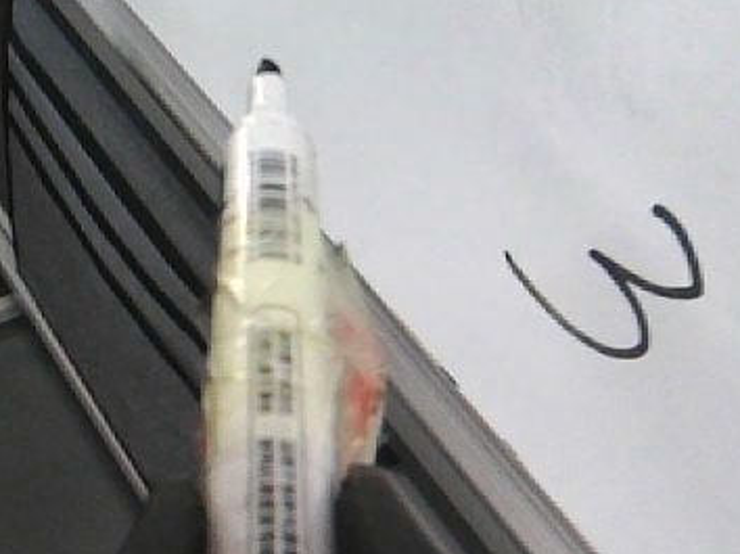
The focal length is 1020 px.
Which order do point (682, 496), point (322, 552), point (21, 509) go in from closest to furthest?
1. point (322, 552)
2. point (682, 496)
3. point (21, 509)

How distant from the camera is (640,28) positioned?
1.123ft

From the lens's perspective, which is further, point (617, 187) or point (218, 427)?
point (617, 187)

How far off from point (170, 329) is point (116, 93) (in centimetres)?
14.2

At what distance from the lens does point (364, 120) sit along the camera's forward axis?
39.9 centimetres

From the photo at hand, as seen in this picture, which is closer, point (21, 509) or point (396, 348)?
point (396, 348)

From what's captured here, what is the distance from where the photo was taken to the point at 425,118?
384mm

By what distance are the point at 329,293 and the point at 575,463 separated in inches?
9.47

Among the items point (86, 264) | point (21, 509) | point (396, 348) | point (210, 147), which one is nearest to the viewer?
point (396, 348)

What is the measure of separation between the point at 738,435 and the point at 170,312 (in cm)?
35.6

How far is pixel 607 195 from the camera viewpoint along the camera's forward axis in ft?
1.141

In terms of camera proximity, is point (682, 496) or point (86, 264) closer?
point (682, 496)

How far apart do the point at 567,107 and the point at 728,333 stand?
0.296 feet

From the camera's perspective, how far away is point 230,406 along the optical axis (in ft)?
0.367

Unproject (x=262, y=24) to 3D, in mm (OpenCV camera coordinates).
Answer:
(-45, -106, 426)

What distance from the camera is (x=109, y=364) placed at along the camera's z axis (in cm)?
71.8

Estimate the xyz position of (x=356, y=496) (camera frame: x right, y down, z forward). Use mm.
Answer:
(-1, 23, 106)

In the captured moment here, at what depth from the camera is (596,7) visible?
351 millimetres

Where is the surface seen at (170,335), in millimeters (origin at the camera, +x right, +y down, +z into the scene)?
(-120, 35, 607)

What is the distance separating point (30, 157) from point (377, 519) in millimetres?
656

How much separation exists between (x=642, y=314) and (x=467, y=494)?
9.9 centimetres

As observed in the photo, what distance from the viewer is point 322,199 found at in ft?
1.343

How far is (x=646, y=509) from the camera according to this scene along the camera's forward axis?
34.0 centimetres
